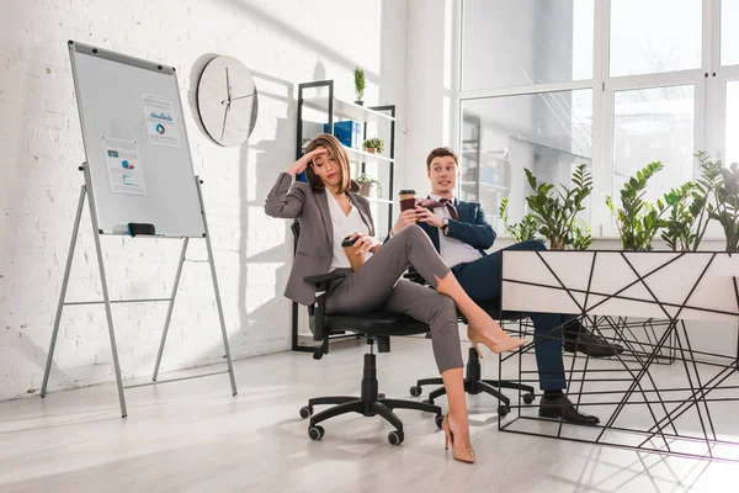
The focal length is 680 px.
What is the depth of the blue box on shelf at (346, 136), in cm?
475.4
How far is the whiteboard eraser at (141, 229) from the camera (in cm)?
288.1
